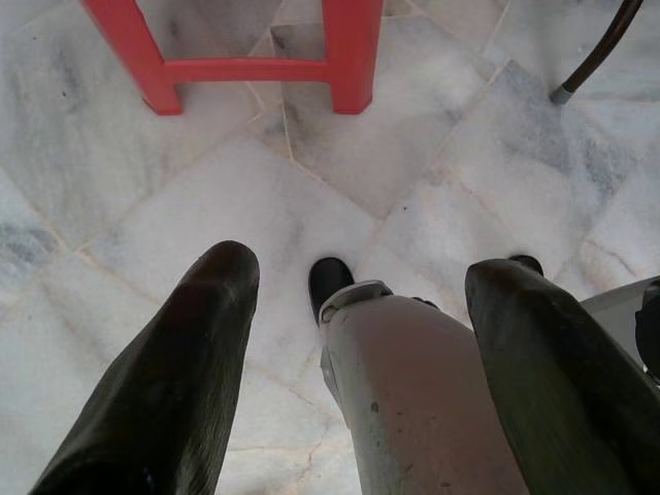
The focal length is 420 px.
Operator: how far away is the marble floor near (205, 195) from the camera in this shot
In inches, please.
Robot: 24.8 inches
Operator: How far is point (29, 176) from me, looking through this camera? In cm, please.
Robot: 62.2 centimetres
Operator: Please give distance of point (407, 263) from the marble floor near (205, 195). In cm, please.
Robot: 32.3 centimetres
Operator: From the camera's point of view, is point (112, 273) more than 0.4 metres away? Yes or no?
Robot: yes
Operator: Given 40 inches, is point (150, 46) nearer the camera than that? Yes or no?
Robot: yes
